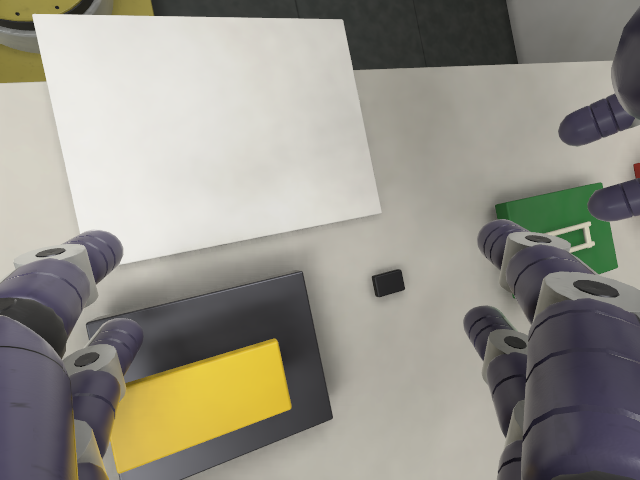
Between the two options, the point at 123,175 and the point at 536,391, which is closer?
the point at 536,391

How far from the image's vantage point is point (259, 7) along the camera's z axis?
1088mm

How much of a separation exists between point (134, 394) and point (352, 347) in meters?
0.186

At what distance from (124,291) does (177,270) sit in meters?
0.042

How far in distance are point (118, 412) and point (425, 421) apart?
28.3 cm

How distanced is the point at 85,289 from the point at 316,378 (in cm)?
19.0

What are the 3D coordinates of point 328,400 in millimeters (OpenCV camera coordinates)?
(7, 137, 271)

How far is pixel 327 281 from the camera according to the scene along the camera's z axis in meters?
0.306

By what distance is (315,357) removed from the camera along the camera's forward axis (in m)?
0.270

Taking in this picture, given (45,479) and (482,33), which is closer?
(45,479)

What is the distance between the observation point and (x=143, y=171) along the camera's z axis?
259 mm

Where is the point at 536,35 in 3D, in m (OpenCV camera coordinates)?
(0.913, -0.862, 1.345)

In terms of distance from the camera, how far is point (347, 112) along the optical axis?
31.8cm

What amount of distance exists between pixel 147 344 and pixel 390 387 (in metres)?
0.228

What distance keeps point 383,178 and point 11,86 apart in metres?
0.314

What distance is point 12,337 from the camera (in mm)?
82

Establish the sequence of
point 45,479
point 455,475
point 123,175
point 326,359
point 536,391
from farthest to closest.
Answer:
point 455,475, point 326,359, point 123,175, point 536,391, point 45,479

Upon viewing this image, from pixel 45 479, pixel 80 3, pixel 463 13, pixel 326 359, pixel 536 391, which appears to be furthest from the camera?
pixel 463 13

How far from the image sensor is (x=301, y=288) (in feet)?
0.881

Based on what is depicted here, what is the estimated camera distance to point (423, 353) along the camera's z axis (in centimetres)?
33.5

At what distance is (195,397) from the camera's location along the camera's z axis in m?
0.206

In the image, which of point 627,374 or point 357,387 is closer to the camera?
point 627,374

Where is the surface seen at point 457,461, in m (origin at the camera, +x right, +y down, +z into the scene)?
(0.147, 0.237, 0.342)
